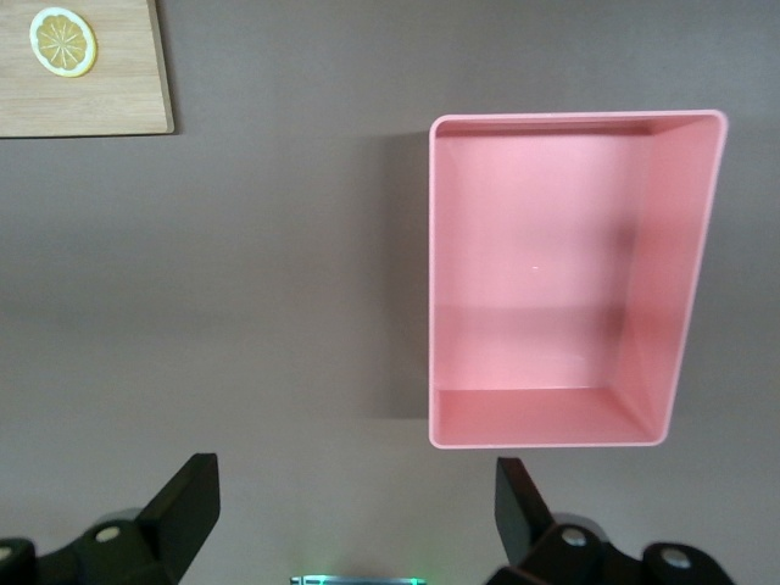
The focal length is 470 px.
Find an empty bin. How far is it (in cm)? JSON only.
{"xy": [535, 268], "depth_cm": 51.9}
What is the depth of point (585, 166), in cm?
48.5
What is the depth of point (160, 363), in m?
0.565
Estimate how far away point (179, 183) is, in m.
0.497
